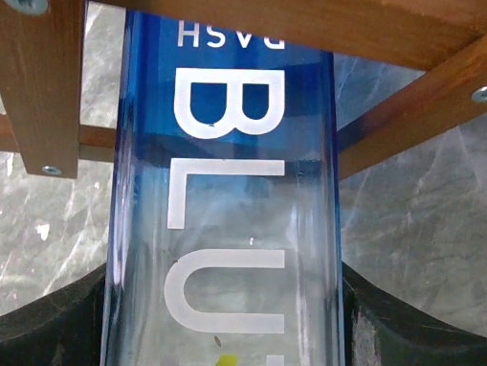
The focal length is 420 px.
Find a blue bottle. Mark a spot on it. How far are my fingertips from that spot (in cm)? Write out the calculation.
Where the fingertips would meet: at (234, 262), depth: about 14.9 cm
Blue bottle: at (224, 355), depth: about 9.2 cm
Ahead = object depth - fingertip depth = 9.2 - 14.9 = -5.7 cm
Right of the fingertips: about 0.0 cm
Down from the fingertips: about 1.4 cm
Distance = sqrt(ahead^2 + right^2 + down^2) = sqrt((-5.7)^2 + 0.0^2 + 1.4^2) = 5.9 cm
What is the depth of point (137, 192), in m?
0.099
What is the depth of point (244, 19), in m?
0.088
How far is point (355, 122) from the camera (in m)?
0.133
